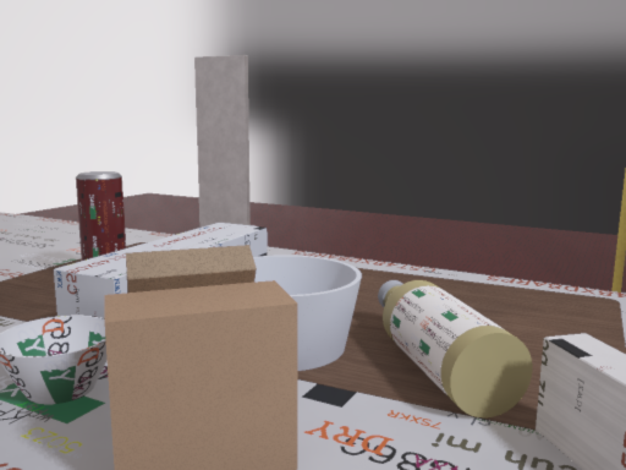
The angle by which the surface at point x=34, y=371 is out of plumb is 20 degrees.
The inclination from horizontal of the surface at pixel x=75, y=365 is 70 degrees.
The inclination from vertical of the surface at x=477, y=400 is 0 degrees.
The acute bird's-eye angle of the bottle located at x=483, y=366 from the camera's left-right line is 76 degrees.
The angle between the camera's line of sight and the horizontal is 12 degrees.
